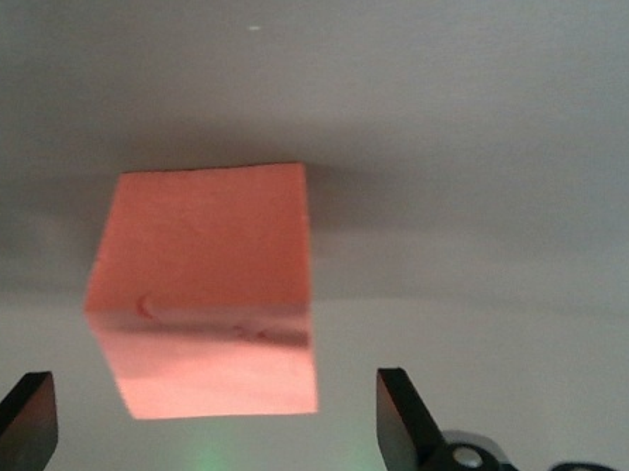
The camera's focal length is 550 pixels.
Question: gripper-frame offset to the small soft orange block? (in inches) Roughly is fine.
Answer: 0 to the left; 1 up; 1 back

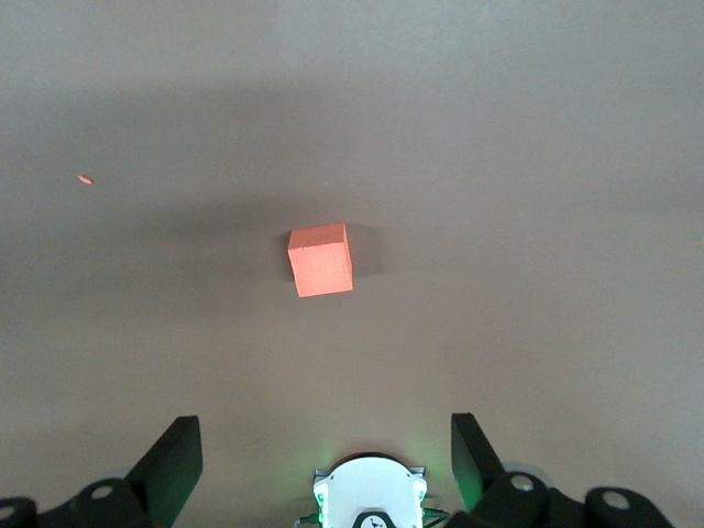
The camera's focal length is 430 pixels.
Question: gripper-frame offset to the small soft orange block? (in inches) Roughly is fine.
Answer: 1 to the left; 2 up; 12 forward

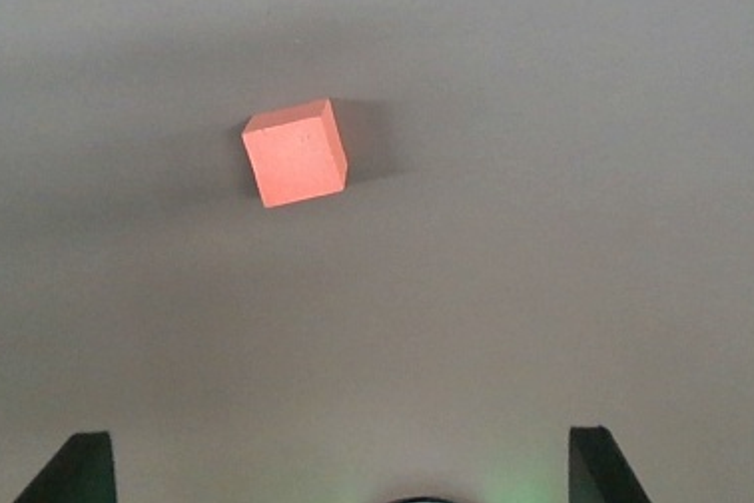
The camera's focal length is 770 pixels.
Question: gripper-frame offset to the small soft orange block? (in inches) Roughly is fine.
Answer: 2 to the left; 1 up; 16 forward

